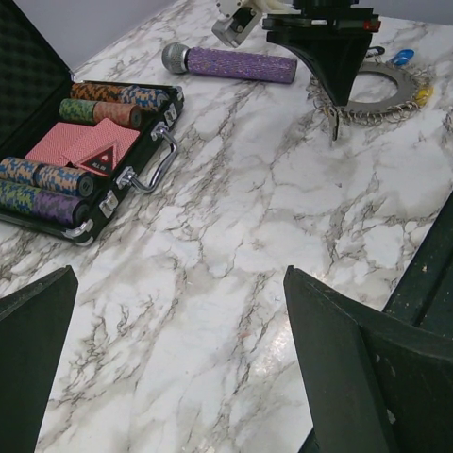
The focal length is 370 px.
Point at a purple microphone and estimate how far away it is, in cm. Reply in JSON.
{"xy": [240, 64], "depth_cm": 59.9}
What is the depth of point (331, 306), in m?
0.103
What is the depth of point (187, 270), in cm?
41.4
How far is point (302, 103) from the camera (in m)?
0.554
